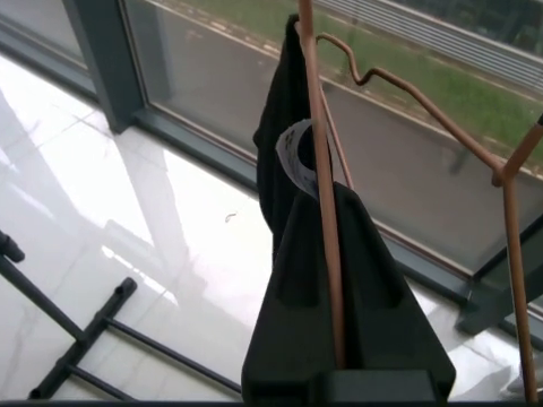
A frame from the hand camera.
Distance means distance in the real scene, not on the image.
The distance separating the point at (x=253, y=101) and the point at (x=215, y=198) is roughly 0.387 m.
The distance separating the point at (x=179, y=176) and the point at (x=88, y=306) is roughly 0.536 m.
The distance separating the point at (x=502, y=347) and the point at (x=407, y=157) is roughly 0.693 m.
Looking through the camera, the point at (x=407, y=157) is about 1.027 m away.
